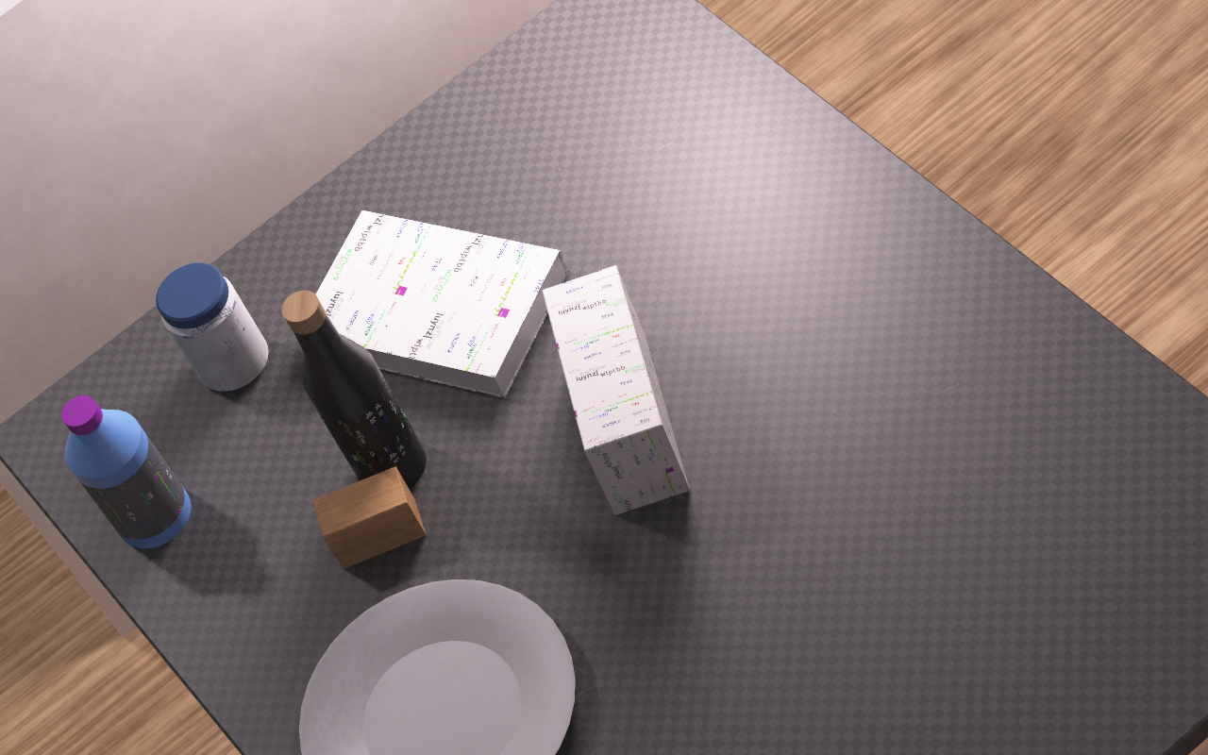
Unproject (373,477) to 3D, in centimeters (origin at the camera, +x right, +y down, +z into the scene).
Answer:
(-18.8, 8.1, 225.8)

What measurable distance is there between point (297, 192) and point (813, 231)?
730 millimetres

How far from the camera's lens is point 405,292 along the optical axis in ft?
7.836

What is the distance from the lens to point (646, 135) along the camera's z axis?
2.463 meters

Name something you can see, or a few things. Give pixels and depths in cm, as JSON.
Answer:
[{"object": "block", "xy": [369, 517], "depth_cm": 223.6}, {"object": "jar", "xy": [211, 327], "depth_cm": 234.1}]

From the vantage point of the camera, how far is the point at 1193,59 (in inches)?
126.23

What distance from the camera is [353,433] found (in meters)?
2.232

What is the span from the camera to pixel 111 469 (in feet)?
7.381

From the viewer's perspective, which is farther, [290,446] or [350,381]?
[290,446]

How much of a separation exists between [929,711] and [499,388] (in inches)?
19.00

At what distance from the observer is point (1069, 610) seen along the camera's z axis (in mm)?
2088

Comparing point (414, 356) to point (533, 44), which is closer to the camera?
point (414, 356)

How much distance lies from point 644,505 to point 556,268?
25.3 cm

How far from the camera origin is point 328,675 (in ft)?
7.228

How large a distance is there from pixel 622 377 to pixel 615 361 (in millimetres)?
17

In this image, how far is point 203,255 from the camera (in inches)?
112.31

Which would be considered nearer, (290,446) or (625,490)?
(625,490)

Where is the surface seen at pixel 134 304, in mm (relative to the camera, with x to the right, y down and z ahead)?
(-479, -75, 2832)
